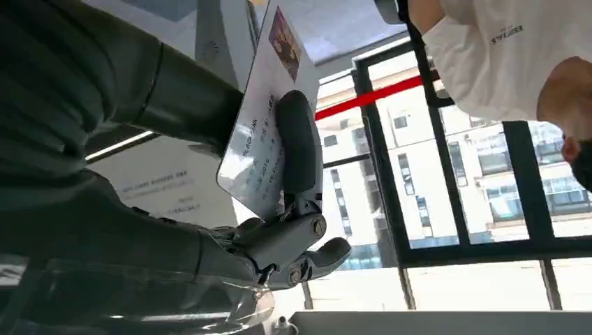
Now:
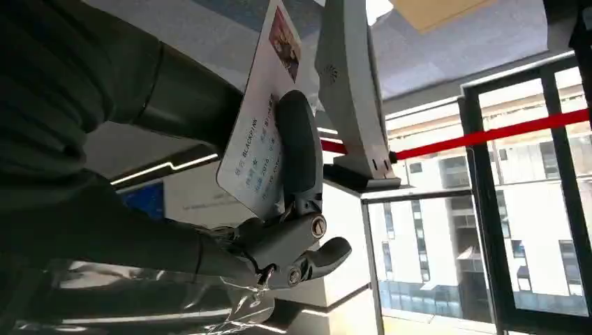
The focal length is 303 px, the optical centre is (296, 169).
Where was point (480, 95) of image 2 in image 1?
[369, 68]
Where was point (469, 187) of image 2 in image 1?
[369, 151]
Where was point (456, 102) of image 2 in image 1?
[350, 75]
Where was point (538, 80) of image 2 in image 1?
[413, 53]
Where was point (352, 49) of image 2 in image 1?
[232, 25]
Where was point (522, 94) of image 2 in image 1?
[403, 65]
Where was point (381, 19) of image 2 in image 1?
out of view
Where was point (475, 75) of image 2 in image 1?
[364, 49]
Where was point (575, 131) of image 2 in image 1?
hidden
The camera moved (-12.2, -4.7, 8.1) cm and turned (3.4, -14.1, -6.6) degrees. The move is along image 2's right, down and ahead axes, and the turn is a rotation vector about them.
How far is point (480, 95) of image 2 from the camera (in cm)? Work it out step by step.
Match in image 1: (369, 68)
Lens distortion: small
Without the rotation = (369, 68) rotated by (-3.4, 14.1, 6.6) degrees = (464, 93)
Disparity in x = 464 - 480 = -16 px
Pixels from centre = 464 - 296 = 168 px
Depth = (focal length * move right - pixels from centre * move ahead) / disparity = (303 * (-12.2) - 168 * 8.1) / (-16) = (-3696.6 - 1360.8) / (-16) = -5057.4 / (-16) = 316.1 cm
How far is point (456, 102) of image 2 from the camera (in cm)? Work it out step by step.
Match in image 1: (350, 75)
Lens distortion: small
Without the rotation = (350, 75) rotated by (-3.4, 14.1, 6.6) degrees = (441, 99)
Disparity in x = 441 - 456 = -15 px
Pixels from centre = 441 - 296 = 145 px
Depth = (focal length * move right - pixels from centre * move ahead) / disparity = (303 * (-12.2) - 145 * 8.1) / (-15) = (-3696.6 - 1174.5) / (-15) = -4871.1 / (-15) = 324.7 cm
